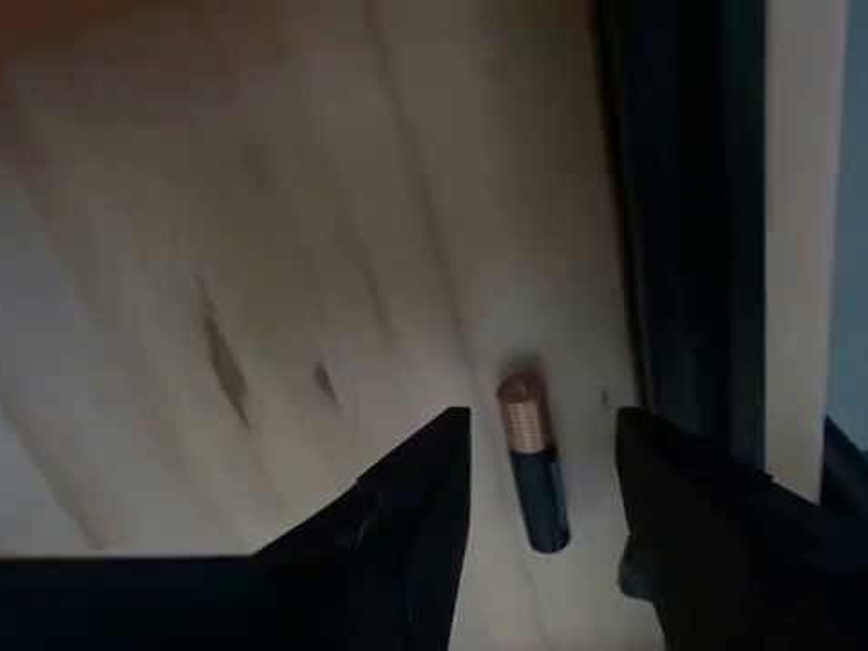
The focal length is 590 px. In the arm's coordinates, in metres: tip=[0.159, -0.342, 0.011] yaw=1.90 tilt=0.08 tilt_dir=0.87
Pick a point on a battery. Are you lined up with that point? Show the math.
Battery: at (532, 463)
Spot straight below the gripper: (530, 386)
Gap right in the image ≈ 0.001 m
Gap up in the image ≈ -0.018 m
Image right, in the arm's axes = (cos(yaw), sin(yaw)) = (cos(1.90), sin(1.90)) = (-0.323, 0.946)
Image up, in the arm's axes = (-sin(yaw), cos(yaw)) = (-0.946, -0.323)
Move = gap right · image right + gap up · image up = 0.001 · (-0.323, 0.946) + (-0.018) · (-0.946, -0.323) = (0.017, 0.007) m
Goal = tip + move = (0.159, -0.342) + (0.017, 0.007) = (0.176, -0.335) m
Distance to move = √(0.017² + 0.007²) = 0.018 m
Lined up (within 0.02 m)? 0.018 < 0.02, so yes
